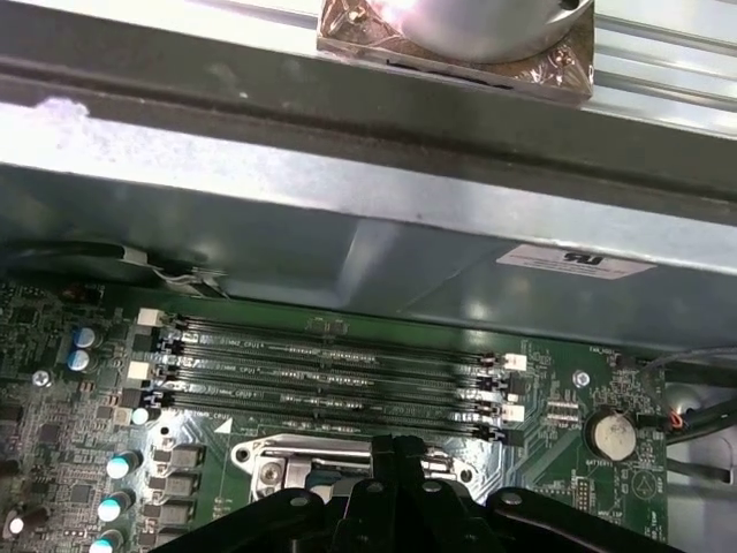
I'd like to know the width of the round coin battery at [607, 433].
Maybe 0.9 in.
